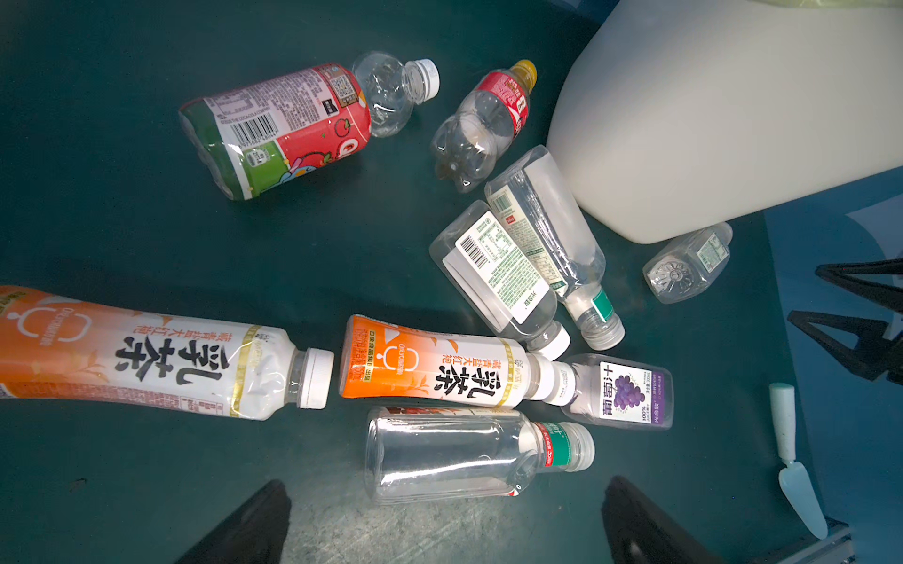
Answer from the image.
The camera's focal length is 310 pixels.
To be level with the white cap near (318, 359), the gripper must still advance 12.0 cm.
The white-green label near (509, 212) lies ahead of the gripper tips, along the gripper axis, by 23.7 cm.
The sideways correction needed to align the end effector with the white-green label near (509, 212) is 6.3 cm to the right.
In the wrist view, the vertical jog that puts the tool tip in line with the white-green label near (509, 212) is 2.8 cm up.
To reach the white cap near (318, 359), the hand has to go left.
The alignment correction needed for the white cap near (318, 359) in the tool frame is 8.7 cm to the left and 4.2 cm down.
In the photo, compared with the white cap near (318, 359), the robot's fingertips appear lower.
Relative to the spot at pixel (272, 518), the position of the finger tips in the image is higher.
